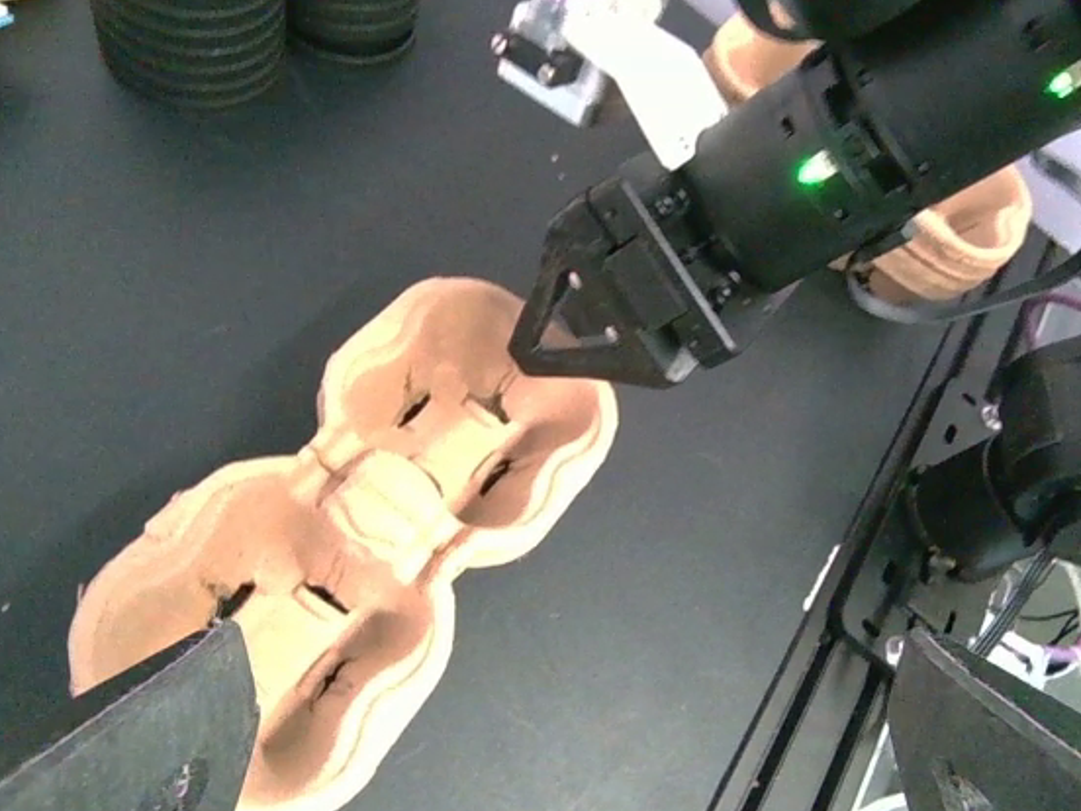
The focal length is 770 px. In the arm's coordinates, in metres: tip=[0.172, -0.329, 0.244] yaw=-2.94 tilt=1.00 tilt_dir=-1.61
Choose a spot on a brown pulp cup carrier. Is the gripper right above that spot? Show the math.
Brown pulp cup carrier: pixel (447, 459)
Where the gripper would land: (366, 781)
Offset right in the picture ≈ 0.015 m
Offset up in the picture ≈ 0.123 m
Picture right, in the arm's axes = (cos(yaw), sin(yaw)) = (cos(-2.94), sin(-2.94)) = (-0.980, -0.200)
Picture up, in the arm's axes = (-sin(yaw), cos(yaw)) = (0.200, -0.980)
Move = offset right * picture right + offset up * picture up = 0.015 * (-0.980, -0.200) + 0.123 * (0.200, -0.980) = (0.010, -0.124) m
Target = tip + move = (0.172, -0.329) + (0.010, -0.124) = (0.182, -0.453) m
Length of the move = sqrt(0.010^2 + (-0.124)^2) = 0.124 m
Lined up (within 0.02 m)? 0.124 >= 0.02, so no
